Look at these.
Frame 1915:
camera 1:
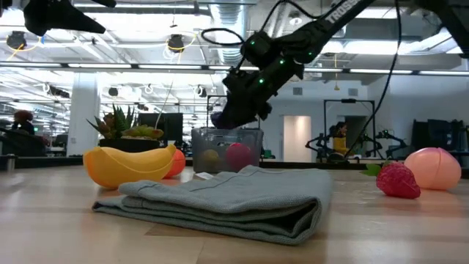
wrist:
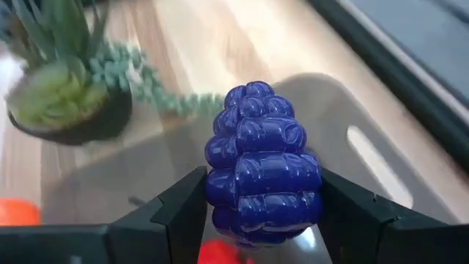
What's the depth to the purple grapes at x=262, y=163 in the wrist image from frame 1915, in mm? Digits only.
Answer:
80
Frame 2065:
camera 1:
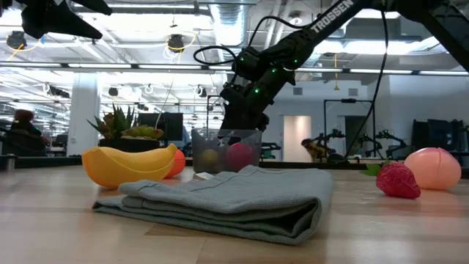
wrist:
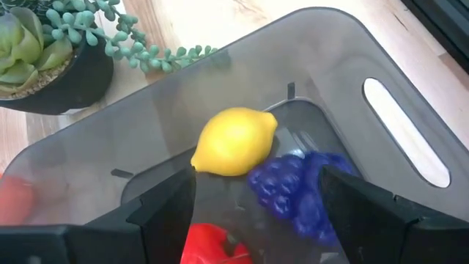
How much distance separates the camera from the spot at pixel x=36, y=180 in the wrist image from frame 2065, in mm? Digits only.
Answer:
130
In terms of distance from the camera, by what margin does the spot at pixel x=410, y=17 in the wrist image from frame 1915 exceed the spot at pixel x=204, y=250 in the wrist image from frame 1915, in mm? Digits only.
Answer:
170
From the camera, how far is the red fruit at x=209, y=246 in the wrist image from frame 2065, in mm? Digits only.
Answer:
124
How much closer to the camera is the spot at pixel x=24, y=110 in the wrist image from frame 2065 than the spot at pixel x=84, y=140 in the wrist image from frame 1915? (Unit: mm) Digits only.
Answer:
30
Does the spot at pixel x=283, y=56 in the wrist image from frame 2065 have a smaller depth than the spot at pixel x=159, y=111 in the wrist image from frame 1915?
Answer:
yes
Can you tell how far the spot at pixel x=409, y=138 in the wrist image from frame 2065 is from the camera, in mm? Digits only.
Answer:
109
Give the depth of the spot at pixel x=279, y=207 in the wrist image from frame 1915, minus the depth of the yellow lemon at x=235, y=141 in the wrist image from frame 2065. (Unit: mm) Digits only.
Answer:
-65
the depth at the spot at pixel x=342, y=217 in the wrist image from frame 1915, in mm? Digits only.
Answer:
76
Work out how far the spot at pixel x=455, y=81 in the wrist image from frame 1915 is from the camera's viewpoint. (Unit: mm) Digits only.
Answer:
268
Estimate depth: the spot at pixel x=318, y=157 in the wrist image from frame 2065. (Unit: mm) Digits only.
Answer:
128
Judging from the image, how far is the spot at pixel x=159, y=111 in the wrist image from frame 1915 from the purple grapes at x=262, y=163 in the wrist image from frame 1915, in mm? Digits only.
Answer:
203
